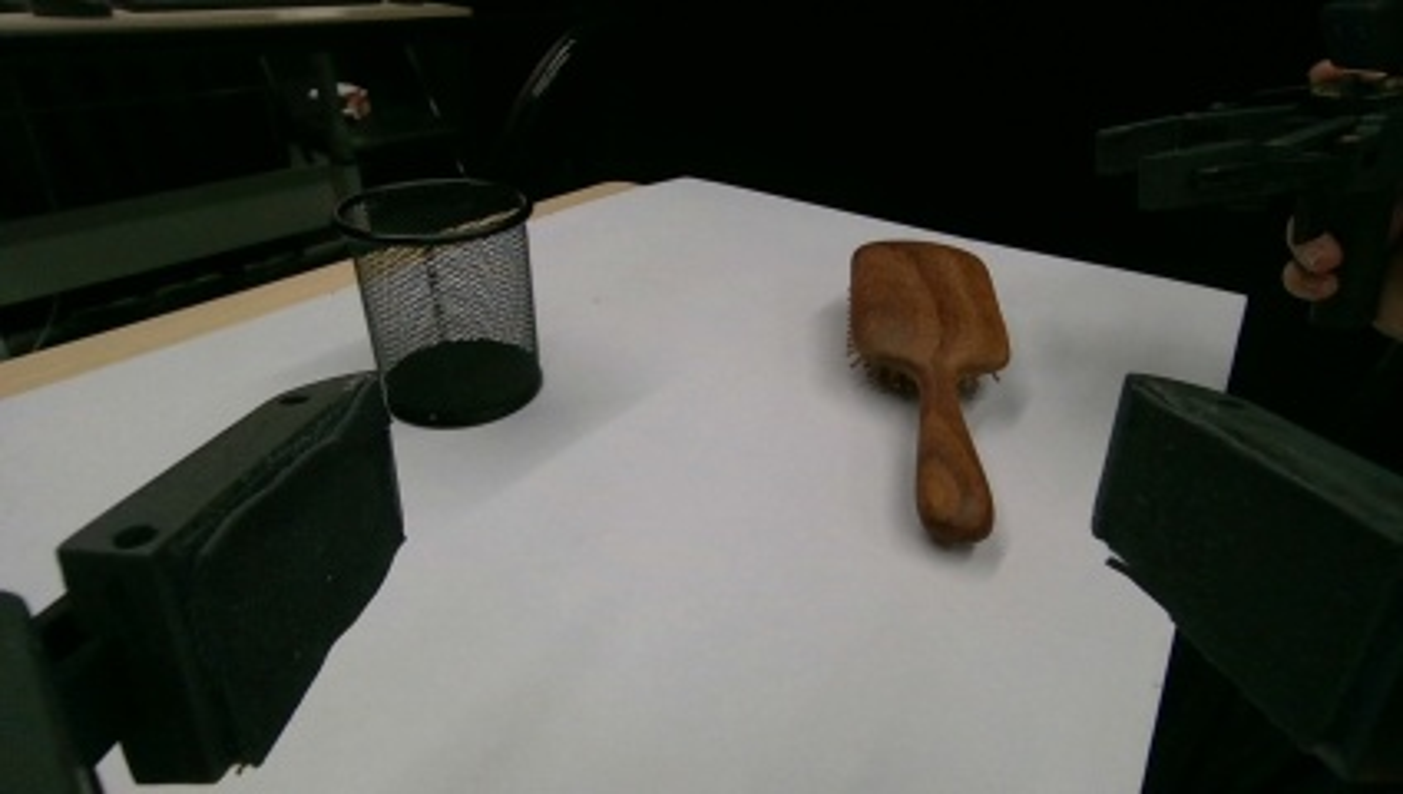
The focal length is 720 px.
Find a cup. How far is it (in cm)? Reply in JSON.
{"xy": [441, 302], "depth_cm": 31.9}
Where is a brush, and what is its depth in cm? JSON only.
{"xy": [931, 358], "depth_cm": 35.7}
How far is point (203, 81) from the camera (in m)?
1.611
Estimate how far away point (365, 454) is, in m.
0.089
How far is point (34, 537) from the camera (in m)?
0.279
